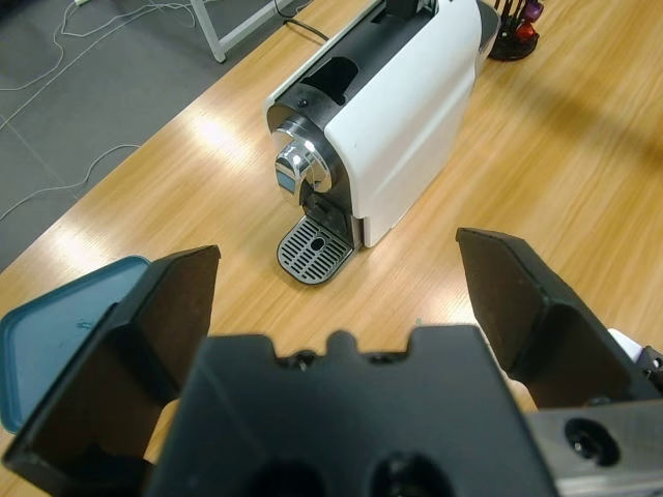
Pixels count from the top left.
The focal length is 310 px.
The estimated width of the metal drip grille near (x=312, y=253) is 8.2cm.
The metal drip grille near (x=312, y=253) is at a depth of 39.2cm.
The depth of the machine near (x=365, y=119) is 22.6cm.
